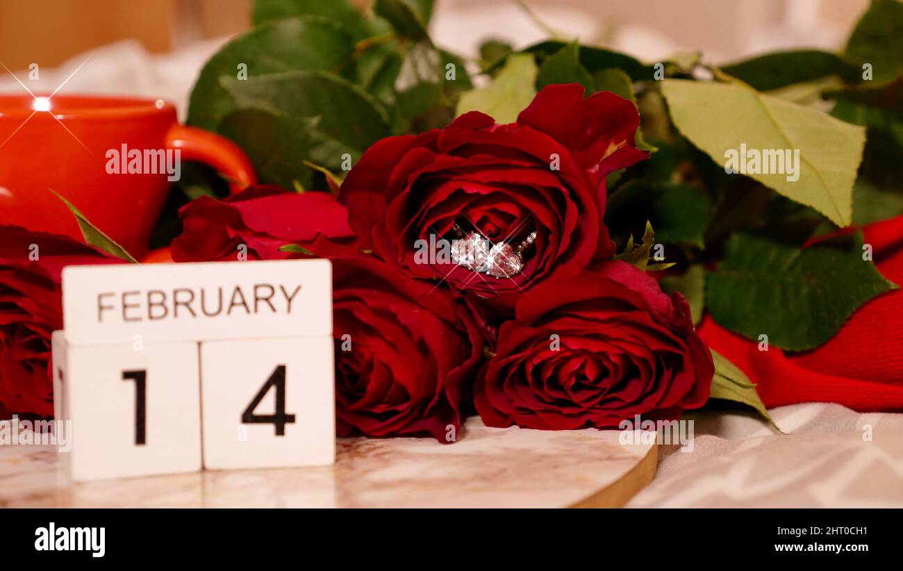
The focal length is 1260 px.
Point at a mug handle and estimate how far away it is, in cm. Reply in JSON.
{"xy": [208, 155], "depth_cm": 44.4}
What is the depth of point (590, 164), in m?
0.366
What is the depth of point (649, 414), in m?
0.376
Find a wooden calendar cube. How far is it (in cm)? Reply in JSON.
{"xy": [128, 406], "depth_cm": 34.3}
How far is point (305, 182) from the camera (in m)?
0.461
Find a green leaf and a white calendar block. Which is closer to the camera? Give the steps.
Green leaf: at (772, 132), depth: about 42.4 cm
White calendar block: at (198, 301), depth: about 34.3 cm
Compare the depths: 34.3 < 42.4
Closer: white calendar block
